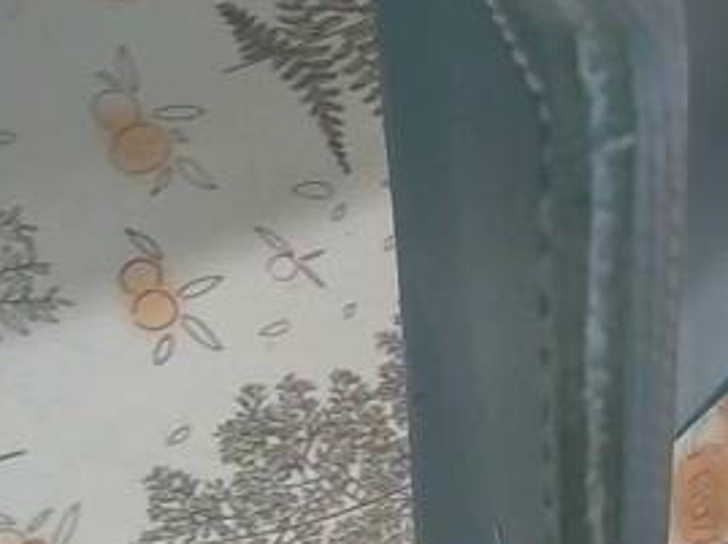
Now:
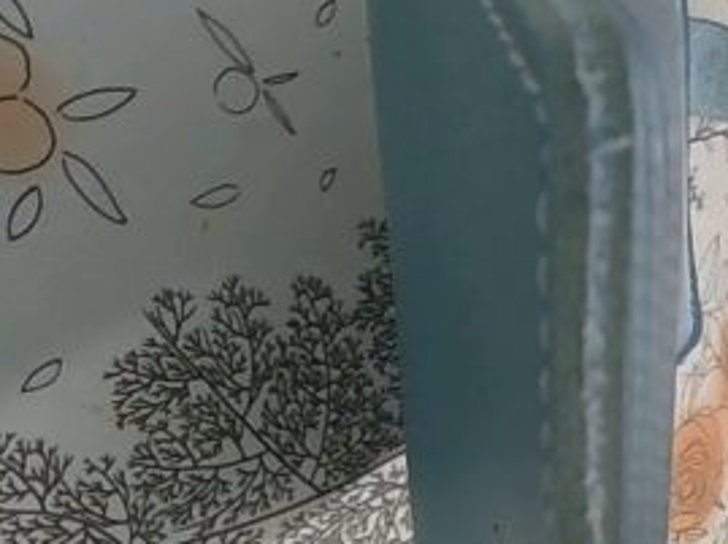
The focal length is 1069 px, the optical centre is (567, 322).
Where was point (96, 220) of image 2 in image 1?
[203, 350]
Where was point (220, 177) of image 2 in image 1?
[277, 317]
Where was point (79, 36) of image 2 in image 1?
[187, 253]
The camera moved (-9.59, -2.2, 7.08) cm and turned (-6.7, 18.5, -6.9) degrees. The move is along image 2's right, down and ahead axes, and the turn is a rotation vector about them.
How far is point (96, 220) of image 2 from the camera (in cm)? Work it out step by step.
Same point in image 1: (203, 350)
Lens distortion: small
Corrected for the turn = (203, 350) rotated by (6.7, -18.5, 6.9) degrees = (-244, 141)
Parallax in x = -244 − 96 = -340 px
Pixels from centre = -244 − 567 = -811 px
Depth = (focal length × move right − pixels from centre × move ahead) / parallax = (1069 × (-9.59) − (-811) × 7.08) / (-340) = (-10251.71 − (-5741.88)) / (-340) = -4509.83 / (-340) = 13.3 cm
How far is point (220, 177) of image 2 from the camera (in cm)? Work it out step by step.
Same point in image 1: (277, 317)
Lens distortion: small
Corrected for the turn = (277, 317) rotated by (6.7, -18.5, 6.9) degrees = (-139, 115)
Parallax in x = -139 − 220 = -359 px
Pixels from centre = -139 − 567 = -706 px
Depth = (focal length × move right − pixels from centre × move ahead) / parallax = (1069 × (-9.59) − (-706) × 7.08) / (-359) = (-10251.71 − (-4998.48)) / (-359) = -5253.23 / (-359) = 14.6 cm
